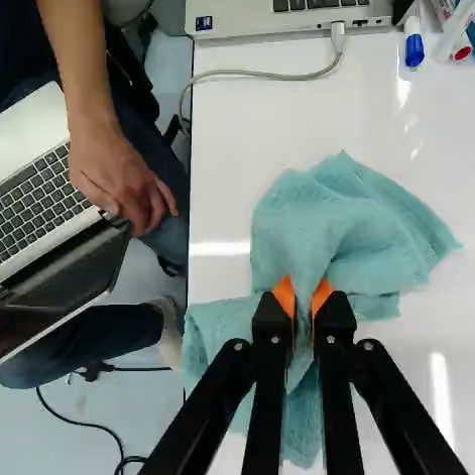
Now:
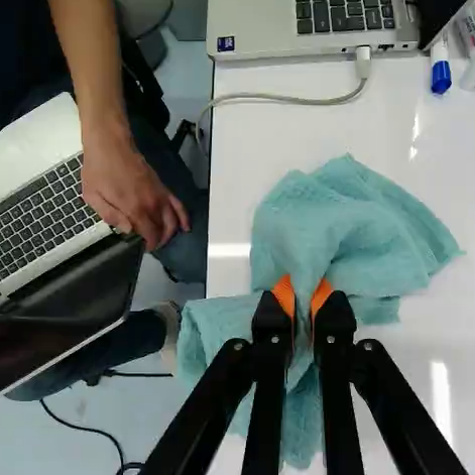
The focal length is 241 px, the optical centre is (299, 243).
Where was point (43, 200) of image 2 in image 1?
[33, 187]
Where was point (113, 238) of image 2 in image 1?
[102, 224]
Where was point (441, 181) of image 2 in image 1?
[415, 150]
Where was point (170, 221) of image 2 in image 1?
[158, 204]
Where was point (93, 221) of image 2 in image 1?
[82, 207]
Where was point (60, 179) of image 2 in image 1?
[49, 166]
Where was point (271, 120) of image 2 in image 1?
[250, 96]
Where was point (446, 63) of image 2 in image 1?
[418, 35]
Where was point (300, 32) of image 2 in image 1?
[276, 10]
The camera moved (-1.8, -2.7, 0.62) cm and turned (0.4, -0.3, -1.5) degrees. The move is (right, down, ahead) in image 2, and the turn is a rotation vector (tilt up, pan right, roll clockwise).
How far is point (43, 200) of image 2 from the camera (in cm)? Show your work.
Match in image 1: (33, 187)
Lens distortion: too large to triangulate
Depth by eye: about 35.1 cm
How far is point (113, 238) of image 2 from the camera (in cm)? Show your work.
Match in image 1: (102, 224)
Lens distortion: small
With the camera's turn undone = (102, 224) rotated by (-0.4, 0.3, 1.5) degrees = (105, 221)
Shift in y = 221 - 238 = -17 px
Pixels from centre = 221 - 243 = -22 px
Depth = (focal length * move down - pixels from centre * move ahead) / shift = (241 * (-2.7) - (-22) * 0.62) / (-17) = (-650.7 - (-13.64)) / (-17) = -637.06 / (-17) = 37.5 cm
